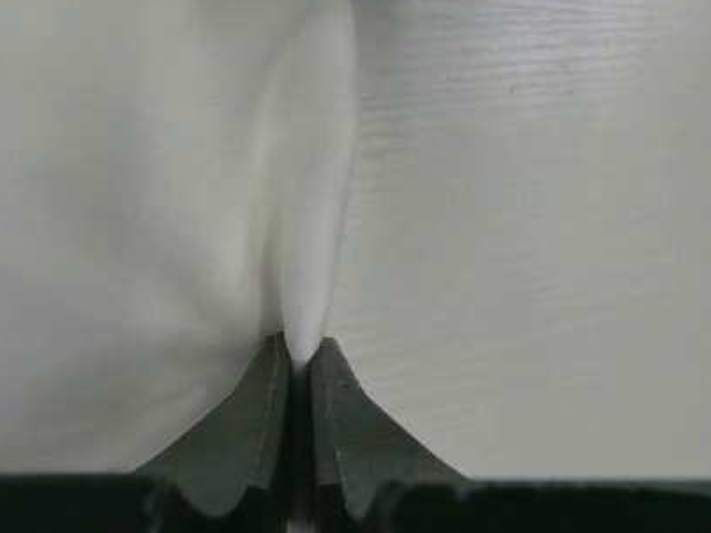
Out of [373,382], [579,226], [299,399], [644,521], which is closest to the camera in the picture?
[644,521]

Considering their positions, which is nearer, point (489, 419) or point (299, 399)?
point (299, 399)

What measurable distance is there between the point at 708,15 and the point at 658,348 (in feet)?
0.399

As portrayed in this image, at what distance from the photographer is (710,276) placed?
272 millimetres

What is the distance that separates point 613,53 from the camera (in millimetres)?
238

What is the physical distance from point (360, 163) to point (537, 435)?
0.115 meters

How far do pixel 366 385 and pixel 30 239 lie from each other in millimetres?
107

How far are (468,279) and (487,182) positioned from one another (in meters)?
0.031

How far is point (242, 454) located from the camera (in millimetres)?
85

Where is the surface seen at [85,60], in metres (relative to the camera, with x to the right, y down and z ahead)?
(-0.058, -0.044, 0.145)

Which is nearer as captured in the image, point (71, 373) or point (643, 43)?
point (71, 373)

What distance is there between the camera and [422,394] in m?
0.220

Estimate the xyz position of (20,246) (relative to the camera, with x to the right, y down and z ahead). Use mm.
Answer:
(-73, -4, 146)

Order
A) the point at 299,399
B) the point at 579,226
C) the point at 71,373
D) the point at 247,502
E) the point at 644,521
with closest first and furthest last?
1. the point at 644,521
2. the point at 247,502
3. the point at 299,399
4. the point at 71,373
5. the point at 579,226

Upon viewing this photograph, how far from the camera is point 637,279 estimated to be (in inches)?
10.05

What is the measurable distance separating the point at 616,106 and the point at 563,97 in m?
0.023

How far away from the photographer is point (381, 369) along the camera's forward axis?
212mm

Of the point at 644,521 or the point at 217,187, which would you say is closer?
the point at 644,521

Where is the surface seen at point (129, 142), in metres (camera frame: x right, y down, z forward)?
(-0.049, -0.027, 0.149)

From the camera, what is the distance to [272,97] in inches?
6.34

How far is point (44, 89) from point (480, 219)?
133 mm

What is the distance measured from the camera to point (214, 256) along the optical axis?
6.06 inches

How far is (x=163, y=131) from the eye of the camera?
15.0cm
